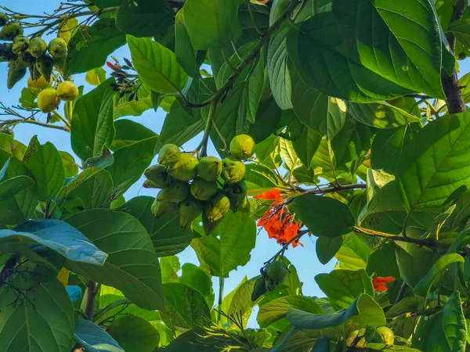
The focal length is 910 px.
the cluster of green fruit near (200, 183) - width	3.6 inches
width of the unripe fruit near (175, 192) in scene	0.8 inches
the green fruit near (189, 211)_width	0.8 inches
the unripe fruit near (175, 192) estimated length	1.2 inches
distance from camera to the green leaf near (122, 256)	35.0 inches
